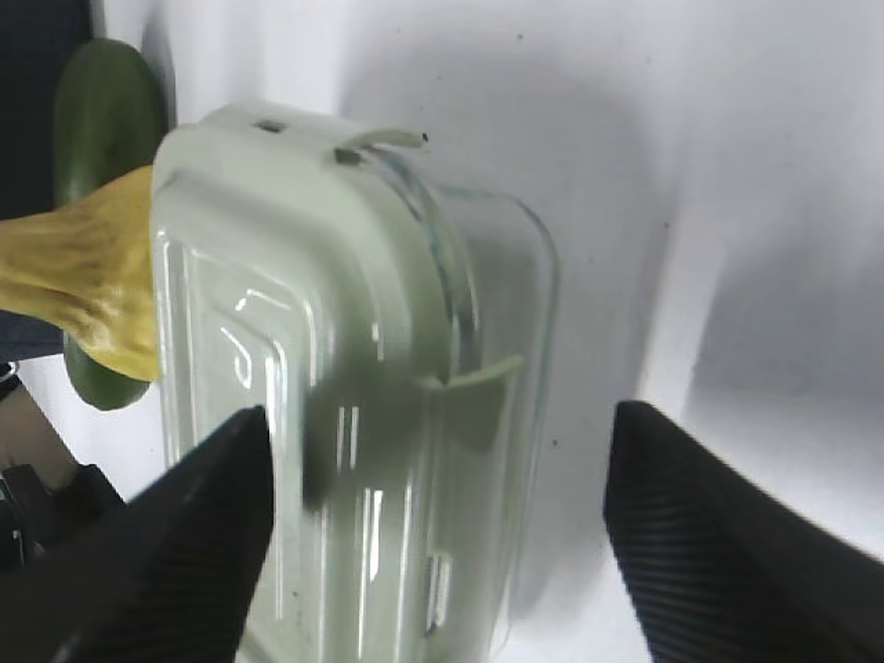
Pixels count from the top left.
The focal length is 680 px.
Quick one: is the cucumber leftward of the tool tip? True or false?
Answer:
true
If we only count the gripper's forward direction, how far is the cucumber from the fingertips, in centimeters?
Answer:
17.8 cm
